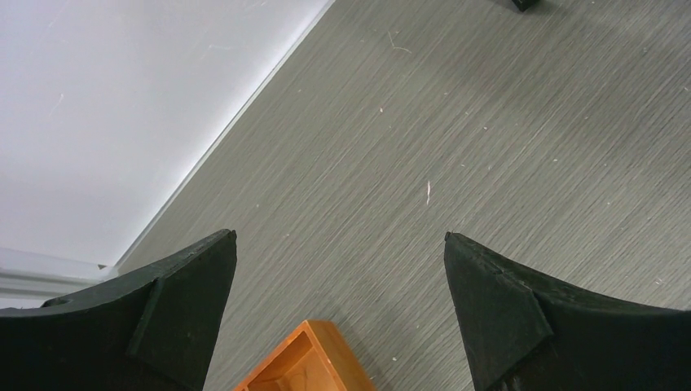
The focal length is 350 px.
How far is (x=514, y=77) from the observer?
34.2cm

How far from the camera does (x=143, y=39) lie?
17.61 inches

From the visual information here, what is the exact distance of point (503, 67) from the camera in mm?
352

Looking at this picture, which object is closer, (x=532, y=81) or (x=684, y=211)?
(x=684, y=211)

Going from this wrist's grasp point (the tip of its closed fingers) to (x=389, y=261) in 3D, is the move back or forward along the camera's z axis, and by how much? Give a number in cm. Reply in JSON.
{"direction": "forward", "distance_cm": 19.9}

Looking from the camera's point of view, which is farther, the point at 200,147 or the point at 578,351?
the point at 200,147

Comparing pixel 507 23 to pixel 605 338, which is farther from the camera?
pixel 507 23

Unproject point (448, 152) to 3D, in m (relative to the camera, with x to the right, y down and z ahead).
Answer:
(0.104, -0.045, 0.353)

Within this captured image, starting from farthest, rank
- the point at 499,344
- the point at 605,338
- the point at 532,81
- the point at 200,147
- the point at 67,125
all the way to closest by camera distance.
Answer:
the point at 200,147, the point at 67,125, the point at 532,81, the point at 499,344, the point at 605,338

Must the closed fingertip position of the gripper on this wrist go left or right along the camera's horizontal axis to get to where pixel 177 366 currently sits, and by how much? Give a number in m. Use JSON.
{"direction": "left", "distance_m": 0.044}

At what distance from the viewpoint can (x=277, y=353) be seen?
323mm

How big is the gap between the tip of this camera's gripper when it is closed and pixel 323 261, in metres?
0.24

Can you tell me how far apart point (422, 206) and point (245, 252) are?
0.773 ft

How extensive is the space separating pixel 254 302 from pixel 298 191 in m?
0.14

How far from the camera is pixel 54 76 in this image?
418 mm

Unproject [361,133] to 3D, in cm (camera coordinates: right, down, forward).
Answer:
(1.9, -7.6, 41.9)

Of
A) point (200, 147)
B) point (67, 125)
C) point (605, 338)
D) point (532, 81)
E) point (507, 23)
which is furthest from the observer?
point (200, 147)

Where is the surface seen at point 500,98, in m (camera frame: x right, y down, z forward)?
(0.152, -0.098, 0.343)

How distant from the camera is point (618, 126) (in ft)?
0.93

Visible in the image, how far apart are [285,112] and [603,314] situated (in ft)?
1.57

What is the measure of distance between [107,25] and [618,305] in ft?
1.77

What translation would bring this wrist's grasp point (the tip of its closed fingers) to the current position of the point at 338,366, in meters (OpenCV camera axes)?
(-0.003, 0.126, 0.148)

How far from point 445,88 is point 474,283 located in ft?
1.01

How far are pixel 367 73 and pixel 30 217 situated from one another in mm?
516

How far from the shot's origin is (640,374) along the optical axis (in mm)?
56

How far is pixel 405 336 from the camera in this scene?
317 mm

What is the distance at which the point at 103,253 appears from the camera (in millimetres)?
597
